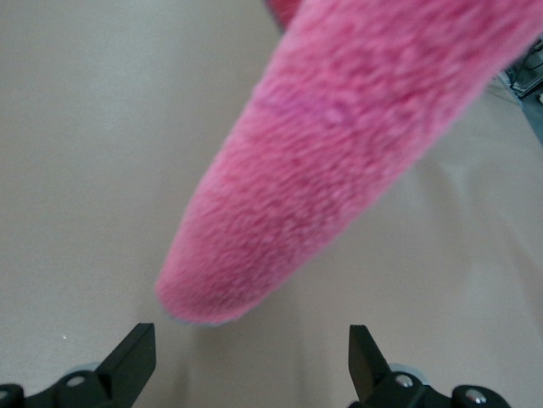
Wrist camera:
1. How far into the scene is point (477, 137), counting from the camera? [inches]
23.3in or so.
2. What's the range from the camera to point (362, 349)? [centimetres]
12.6cm from the camera.
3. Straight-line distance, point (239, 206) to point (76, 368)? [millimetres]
About 183mm.
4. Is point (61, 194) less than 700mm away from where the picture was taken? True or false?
True
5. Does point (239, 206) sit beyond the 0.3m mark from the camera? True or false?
False
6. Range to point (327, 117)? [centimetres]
Estimated at 12.2cm.
